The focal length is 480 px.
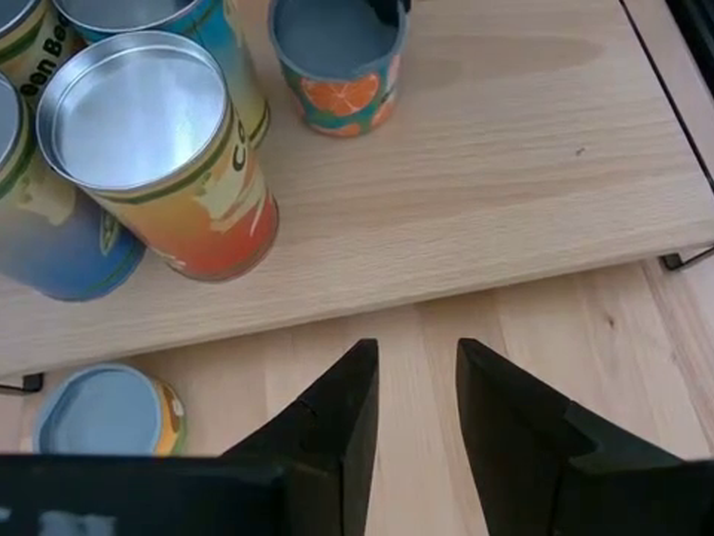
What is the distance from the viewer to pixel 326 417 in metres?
0.068

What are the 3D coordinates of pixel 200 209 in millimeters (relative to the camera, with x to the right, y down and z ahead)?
(-60, -22, 187)

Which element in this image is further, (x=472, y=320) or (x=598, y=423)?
(x=472, y=320)

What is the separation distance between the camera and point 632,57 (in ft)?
0.957

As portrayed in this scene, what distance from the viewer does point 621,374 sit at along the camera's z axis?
27.0cm

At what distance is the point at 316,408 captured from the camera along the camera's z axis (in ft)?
0.233

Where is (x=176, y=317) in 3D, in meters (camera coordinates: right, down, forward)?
(-0.092, 0.026, 0.247)

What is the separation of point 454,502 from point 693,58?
0.359 metres

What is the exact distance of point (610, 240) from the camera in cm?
25.1

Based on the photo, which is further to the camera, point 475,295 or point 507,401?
point 475,295

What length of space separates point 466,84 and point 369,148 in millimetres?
74

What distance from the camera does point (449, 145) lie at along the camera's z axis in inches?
10.88

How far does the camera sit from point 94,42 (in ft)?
0.645

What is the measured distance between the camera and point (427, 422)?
0.266m

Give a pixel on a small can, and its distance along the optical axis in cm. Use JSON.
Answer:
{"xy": [109, 413], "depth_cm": 25.3}

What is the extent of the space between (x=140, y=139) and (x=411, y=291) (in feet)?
0.462

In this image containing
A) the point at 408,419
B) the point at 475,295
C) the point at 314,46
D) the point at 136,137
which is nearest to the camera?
the point at 136,137

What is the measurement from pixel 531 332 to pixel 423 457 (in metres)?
0.096
